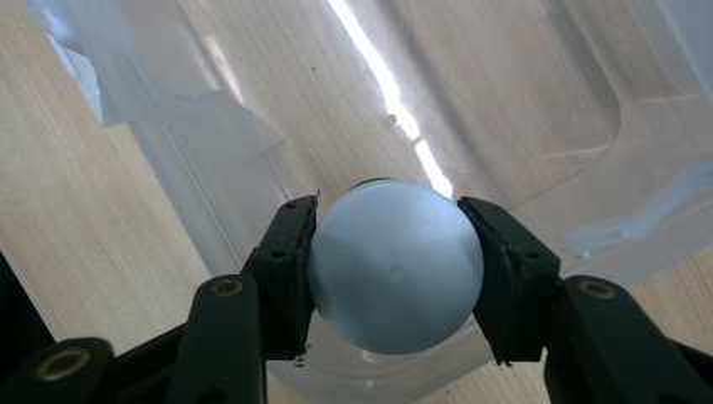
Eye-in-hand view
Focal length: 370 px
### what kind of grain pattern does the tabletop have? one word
Wood

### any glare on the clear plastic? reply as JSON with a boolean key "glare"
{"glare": true}

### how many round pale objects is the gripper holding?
The gripper is holding one round pale object.

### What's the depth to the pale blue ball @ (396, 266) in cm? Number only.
7.8

